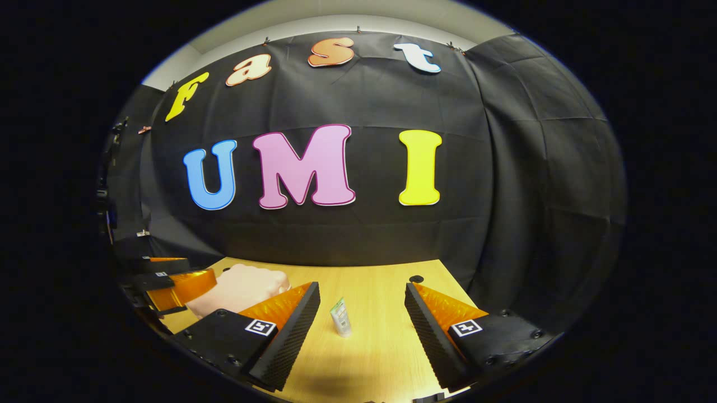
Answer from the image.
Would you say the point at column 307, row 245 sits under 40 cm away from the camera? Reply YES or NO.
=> NO
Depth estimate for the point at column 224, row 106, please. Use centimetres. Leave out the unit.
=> 47.2
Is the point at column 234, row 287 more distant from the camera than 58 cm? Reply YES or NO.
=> NO
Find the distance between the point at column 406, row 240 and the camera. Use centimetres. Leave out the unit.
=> 68.1
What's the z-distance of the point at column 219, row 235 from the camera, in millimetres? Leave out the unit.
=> 659
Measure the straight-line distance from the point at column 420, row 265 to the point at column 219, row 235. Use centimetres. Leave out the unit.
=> 92.9
